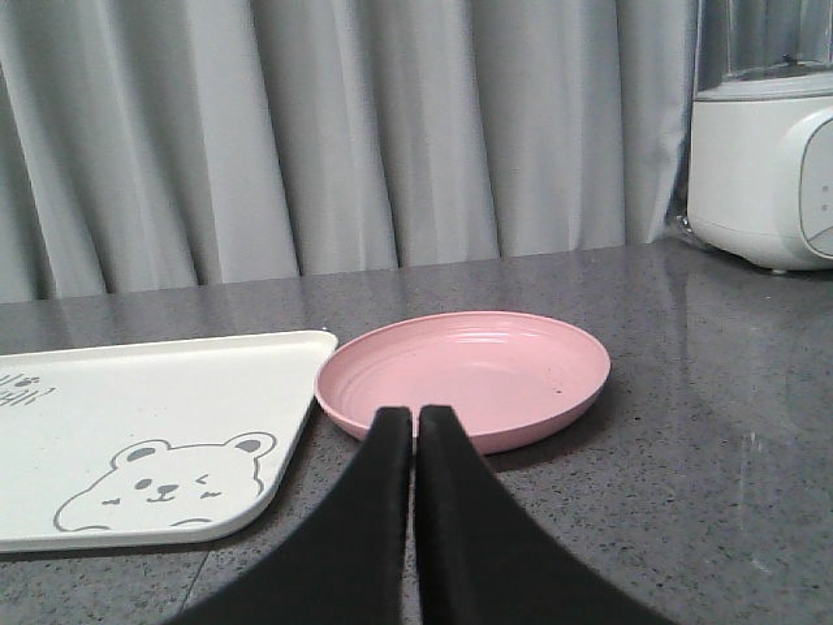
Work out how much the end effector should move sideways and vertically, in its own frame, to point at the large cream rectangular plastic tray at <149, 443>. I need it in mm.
Shift 173 mm left and 176 mm down.

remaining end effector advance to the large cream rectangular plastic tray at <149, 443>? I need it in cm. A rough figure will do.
Looks like 26 cm.

